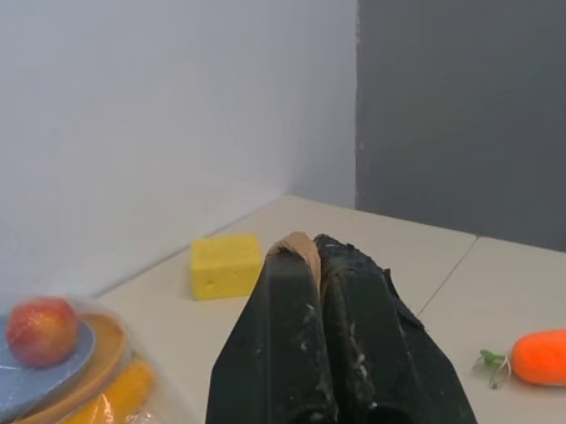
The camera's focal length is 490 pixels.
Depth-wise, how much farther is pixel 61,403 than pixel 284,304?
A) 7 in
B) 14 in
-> B
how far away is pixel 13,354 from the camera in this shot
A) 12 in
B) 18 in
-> B
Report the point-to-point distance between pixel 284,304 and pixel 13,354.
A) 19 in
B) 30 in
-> A
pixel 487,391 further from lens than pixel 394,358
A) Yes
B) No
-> A
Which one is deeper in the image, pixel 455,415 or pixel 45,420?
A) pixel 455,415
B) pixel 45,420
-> B
